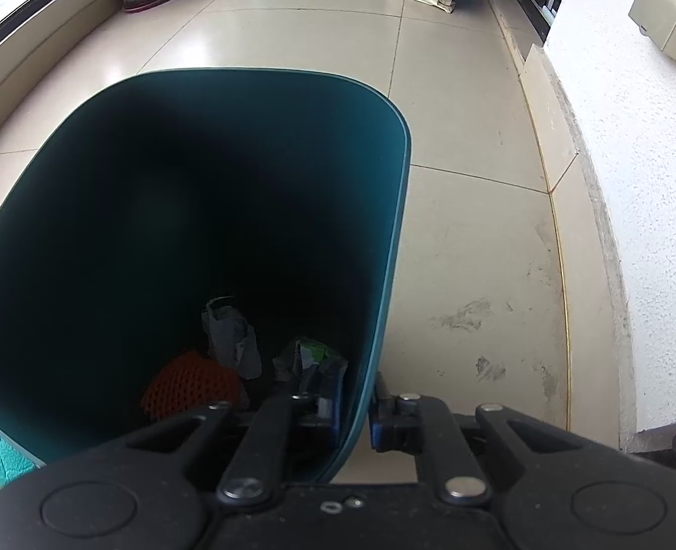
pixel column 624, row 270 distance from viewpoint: 338 mm.
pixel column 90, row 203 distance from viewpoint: 197 mm.
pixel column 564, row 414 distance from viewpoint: 364 mm.
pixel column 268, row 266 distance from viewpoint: 316 mm.
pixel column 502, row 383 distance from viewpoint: 386 mm.
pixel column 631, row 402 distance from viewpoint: 273 mm.
